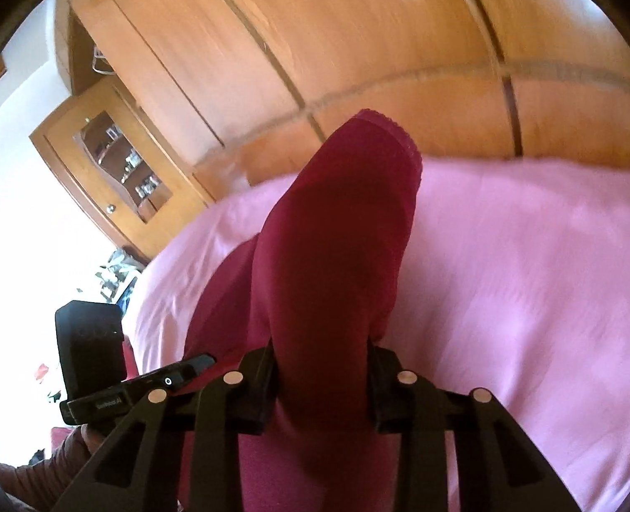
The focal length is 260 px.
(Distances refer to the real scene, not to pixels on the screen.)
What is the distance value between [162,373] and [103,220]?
216.1 centimetres

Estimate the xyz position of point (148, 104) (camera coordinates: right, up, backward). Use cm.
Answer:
(-65.7, 60.5, -72.5)

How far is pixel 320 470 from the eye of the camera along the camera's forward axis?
8.1cm

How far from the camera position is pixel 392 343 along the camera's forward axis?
8.40 inches

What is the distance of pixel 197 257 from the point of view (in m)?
0.539

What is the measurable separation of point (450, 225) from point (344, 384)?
243mm

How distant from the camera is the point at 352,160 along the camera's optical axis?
159 millimetres

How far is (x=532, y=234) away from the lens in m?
0.199

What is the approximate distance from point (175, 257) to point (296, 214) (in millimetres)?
570

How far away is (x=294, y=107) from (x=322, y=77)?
116mm

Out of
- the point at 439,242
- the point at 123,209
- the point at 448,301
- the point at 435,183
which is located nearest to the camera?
the point at 448,301

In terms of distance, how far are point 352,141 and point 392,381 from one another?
0.493 feet

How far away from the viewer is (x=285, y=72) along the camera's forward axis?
43.9 cm

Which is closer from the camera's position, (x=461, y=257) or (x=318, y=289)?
(x=318, y=289)

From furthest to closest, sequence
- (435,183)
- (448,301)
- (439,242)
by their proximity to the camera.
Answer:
(435,183), (439,242), (448,301)

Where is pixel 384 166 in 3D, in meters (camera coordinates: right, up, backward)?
(0.046, 0.060, -0.160)

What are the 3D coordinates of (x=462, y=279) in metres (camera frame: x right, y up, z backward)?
(0.142, -0.022, -0.218)

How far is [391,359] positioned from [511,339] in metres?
0.145

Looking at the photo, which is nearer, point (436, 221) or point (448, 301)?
point (448, 301)

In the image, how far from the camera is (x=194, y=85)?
1.835 ft

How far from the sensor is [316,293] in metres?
0.115

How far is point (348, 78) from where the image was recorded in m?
0.393
